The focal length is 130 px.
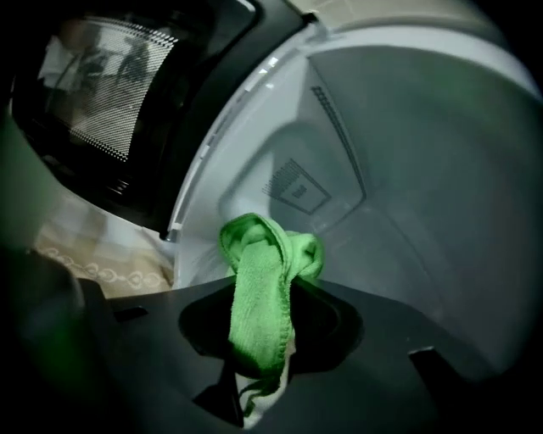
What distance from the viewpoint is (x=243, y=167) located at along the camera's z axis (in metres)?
0.091

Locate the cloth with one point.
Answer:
(265,254)

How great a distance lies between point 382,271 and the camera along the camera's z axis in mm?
183

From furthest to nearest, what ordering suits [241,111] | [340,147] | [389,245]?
[389,245] > [340,147] > [241,111]

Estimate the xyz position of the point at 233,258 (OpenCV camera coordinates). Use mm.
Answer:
(-35, 39, 108)

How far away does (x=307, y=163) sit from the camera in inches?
5.31

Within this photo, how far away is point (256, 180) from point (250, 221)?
0.055m

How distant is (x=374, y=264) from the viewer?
0.196 m

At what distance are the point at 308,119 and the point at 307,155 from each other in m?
0.047

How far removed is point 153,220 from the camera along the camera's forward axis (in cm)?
11.0

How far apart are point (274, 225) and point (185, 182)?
82 mm

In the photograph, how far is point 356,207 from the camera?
9.09 inches

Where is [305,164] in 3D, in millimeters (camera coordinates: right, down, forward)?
(37, -56, 138)

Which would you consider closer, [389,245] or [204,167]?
[204,167]

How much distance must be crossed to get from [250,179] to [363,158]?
0.418ft

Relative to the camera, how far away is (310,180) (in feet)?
0.549

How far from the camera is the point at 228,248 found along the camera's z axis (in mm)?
111

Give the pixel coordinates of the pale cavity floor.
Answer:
(399, 246)
